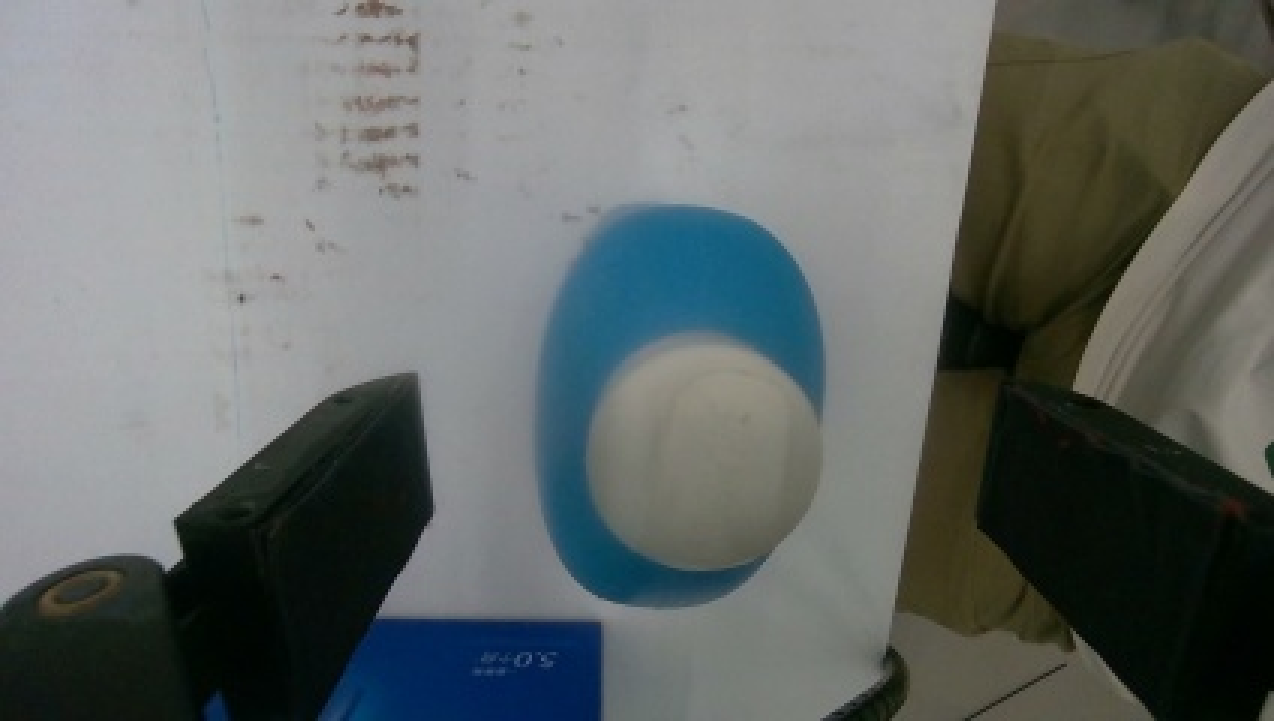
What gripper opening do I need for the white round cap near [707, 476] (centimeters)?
3.1cm

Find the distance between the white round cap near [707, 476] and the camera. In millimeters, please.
81mm

